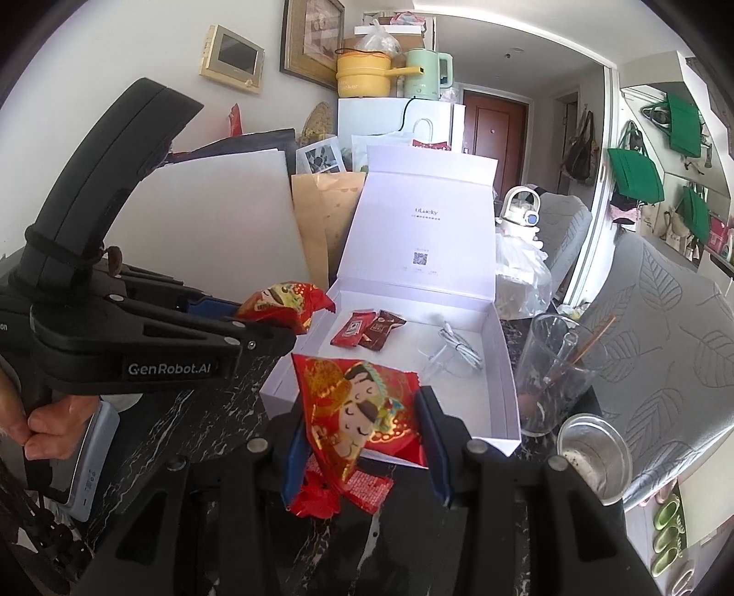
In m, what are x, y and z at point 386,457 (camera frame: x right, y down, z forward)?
(0.019, 0.125, 0.229)

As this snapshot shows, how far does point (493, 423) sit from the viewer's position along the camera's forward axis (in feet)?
0.84

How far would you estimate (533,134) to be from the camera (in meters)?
2.62

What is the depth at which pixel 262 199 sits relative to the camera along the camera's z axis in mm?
362

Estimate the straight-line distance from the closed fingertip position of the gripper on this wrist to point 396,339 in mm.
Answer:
248

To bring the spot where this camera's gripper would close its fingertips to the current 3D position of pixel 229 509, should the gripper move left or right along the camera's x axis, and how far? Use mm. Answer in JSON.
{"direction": "left", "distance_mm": 32}

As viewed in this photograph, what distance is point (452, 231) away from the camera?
40.0cm

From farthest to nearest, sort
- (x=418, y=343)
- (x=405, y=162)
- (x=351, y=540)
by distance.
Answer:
(x=405, y=162) > (x=418, y=343) > (x=351, y=540)

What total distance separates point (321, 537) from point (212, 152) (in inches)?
21.41

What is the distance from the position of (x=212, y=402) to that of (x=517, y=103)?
435.5 cm

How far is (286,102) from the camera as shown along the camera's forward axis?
2.307 ft

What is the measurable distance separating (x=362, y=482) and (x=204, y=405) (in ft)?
0.63

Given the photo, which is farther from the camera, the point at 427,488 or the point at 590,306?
the point at 590,306

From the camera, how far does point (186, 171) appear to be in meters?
0.25

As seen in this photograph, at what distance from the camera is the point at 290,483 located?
0.07 meters

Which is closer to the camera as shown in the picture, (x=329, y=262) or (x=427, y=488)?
(x=427, y=488)

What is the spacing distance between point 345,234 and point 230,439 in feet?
1.20

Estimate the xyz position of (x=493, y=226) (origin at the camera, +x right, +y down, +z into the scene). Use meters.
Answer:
(0.203, -0.143, 0.396)

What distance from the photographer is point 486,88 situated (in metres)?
2.49

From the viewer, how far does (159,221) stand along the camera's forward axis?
0.25m

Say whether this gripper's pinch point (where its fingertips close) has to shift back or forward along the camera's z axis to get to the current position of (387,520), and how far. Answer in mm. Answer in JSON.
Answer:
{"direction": "forward", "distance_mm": 57}

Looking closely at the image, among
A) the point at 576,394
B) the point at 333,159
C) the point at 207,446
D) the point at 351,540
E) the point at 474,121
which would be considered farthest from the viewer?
the point at 474,121

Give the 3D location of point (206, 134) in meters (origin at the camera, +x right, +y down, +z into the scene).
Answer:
(-0.364, -0.420, 0.470)

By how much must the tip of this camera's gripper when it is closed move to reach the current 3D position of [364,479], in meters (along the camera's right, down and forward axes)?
(-0.002, 0.100, 0.081)

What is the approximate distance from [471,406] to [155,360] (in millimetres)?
293

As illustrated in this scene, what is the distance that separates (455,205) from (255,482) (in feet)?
1.50

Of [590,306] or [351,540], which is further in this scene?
[590,306]
